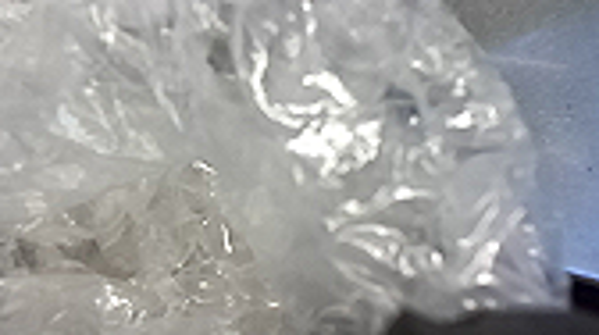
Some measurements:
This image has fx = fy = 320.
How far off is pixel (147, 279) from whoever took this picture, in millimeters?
181 millimeters
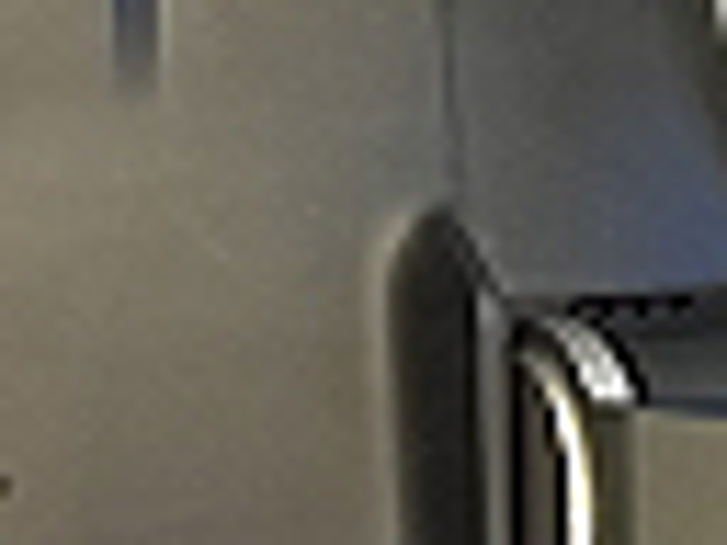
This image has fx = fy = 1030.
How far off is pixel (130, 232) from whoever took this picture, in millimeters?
423 millimeters
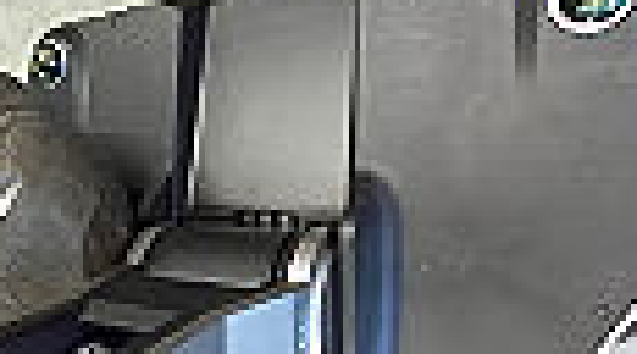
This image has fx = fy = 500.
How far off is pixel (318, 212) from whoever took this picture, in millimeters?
484 millimeters
